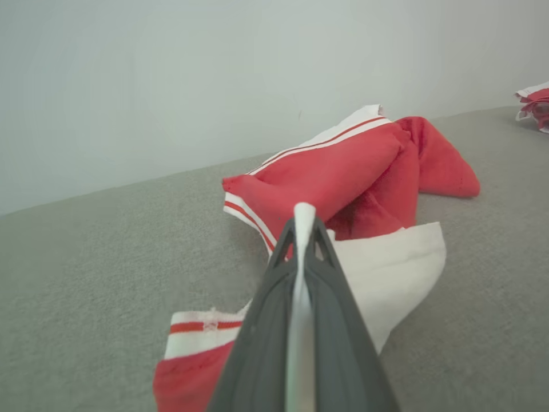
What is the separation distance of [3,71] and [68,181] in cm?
18.1

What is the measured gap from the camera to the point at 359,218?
8.90 inches

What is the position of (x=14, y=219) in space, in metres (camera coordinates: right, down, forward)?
(-0.306, 0.016, 0.336)

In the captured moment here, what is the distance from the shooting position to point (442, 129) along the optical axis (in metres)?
0.405

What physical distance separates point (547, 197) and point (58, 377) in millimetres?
418

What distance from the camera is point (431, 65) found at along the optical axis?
0.589m

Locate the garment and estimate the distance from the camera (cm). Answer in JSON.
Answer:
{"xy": [344, 178], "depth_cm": 20.9}

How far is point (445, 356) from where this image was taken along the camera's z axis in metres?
0.144

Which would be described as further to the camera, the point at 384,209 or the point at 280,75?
the point at 280,75

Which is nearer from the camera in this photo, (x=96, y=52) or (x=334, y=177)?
(x=334, y=177)

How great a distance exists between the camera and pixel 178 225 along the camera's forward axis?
266 millimetres

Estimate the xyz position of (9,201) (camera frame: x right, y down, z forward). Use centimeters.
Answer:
(-45.8, -0.7, 49.6)

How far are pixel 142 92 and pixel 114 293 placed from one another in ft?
1.255

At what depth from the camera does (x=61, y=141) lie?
0.478 meters

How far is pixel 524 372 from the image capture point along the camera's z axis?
0.132 metres

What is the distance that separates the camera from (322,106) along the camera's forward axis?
57.0cm

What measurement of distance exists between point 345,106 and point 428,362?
0.536 meters

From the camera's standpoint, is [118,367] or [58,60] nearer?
[118,367]
